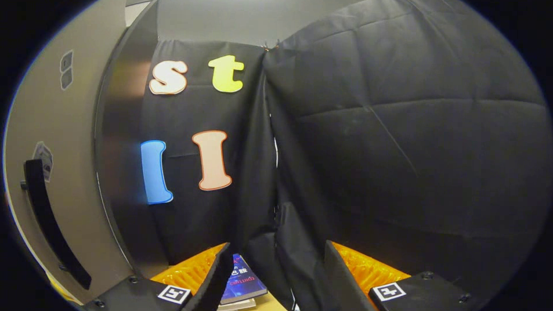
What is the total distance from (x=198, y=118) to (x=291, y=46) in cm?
62.3

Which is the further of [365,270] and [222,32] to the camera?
[222,32]

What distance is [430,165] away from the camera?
34.4 cm

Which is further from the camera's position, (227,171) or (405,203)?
(227,171)

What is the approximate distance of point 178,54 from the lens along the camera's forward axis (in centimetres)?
74.5

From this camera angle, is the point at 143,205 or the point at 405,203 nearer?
the point at 405,203

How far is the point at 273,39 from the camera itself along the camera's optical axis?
1.051 m

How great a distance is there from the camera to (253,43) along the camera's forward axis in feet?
3.295

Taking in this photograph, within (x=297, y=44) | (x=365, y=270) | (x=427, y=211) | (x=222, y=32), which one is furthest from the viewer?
(x=222, y=32)

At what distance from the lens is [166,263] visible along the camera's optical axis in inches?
19.92

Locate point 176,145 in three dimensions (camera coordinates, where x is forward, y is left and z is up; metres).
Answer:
(0.762, 0.458, 0.057)

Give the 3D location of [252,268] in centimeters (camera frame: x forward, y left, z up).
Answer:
(93.9, 15.4, -78.8)

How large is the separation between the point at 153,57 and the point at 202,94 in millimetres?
387

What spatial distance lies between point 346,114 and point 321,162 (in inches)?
8.83

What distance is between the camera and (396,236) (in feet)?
1.415

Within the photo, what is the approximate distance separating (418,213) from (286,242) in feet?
2.261

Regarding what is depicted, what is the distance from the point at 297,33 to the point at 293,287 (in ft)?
5.188

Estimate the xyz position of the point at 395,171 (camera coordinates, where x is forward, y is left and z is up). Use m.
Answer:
(0.429, -0.323, -0.043)

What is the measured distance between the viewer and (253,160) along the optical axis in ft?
3.185

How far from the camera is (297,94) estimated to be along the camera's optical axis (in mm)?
747

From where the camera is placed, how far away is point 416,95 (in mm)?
350

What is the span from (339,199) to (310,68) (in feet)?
1.967

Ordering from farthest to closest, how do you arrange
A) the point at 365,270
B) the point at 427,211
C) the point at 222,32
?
the point at 222,32 > the point at 427,211 > the point at 365,270
